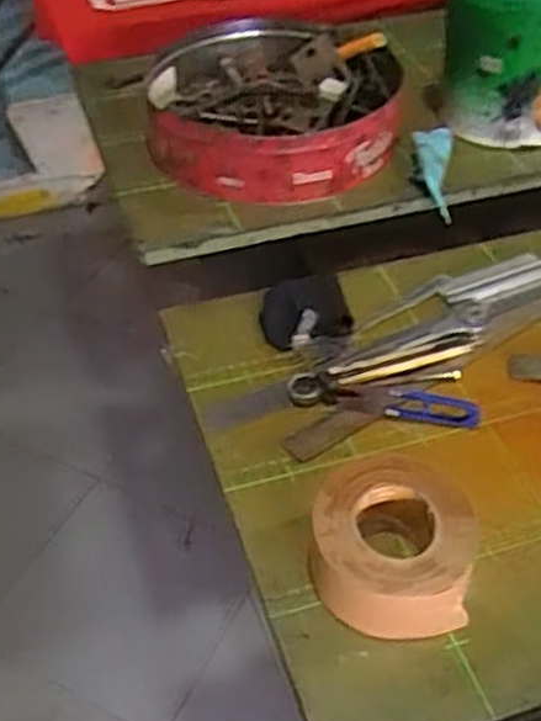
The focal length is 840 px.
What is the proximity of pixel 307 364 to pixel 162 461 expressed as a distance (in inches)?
44.99

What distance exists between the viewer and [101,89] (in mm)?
995

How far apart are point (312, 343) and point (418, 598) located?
256 mm

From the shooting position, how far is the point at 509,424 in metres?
0.62

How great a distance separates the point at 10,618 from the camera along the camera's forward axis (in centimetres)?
156.4

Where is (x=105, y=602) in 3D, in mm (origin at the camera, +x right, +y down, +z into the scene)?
(-313, 458, 1581)

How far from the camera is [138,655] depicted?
1.49m

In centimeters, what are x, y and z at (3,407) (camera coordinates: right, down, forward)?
(-60.2, 10.6, 188.3)

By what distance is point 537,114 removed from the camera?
852mm

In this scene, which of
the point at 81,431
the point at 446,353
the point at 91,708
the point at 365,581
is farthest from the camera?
the point at 81,431

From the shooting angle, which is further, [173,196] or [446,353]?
[173,196]

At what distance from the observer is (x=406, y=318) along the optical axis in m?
0.70

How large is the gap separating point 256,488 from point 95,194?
6.248 ft

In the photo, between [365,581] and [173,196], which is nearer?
[365,581]

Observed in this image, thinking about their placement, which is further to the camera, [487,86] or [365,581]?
[487,86]

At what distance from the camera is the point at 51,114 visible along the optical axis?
6.886ft

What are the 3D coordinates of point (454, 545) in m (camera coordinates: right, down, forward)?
(0.106, 0.107, 0.488)

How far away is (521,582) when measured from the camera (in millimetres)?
530

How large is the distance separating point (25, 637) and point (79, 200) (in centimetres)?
128.1

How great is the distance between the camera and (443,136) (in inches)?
33.72

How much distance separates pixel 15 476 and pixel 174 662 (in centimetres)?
55.0

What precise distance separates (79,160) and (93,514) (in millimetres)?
1011

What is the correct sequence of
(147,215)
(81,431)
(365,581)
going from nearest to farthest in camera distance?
(365,581)
(147,215)
(81,431)
